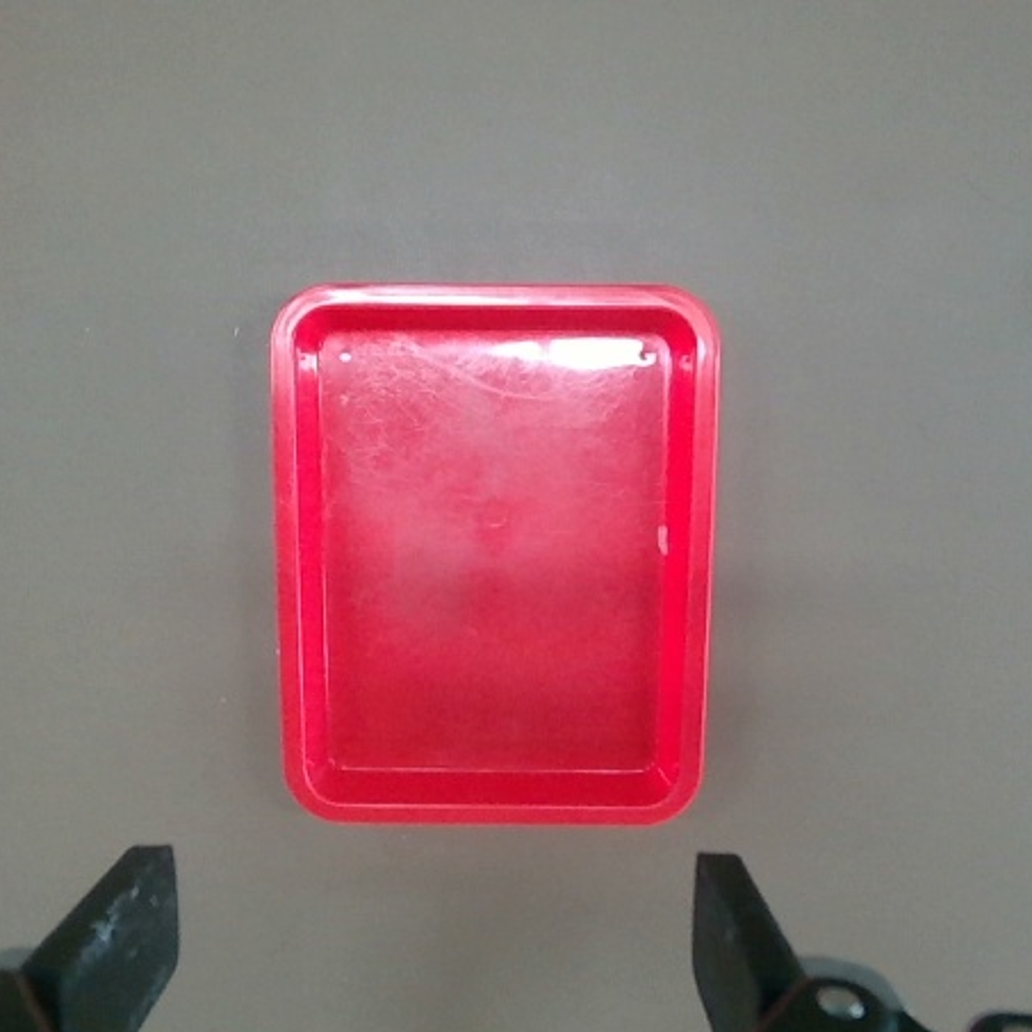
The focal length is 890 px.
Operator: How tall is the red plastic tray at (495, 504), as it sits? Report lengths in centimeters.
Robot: It's 3.0 cm tall.
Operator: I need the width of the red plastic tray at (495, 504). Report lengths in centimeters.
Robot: 26.4 cm
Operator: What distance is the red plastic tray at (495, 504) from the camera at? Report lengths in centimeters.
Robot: 56.1 cm.
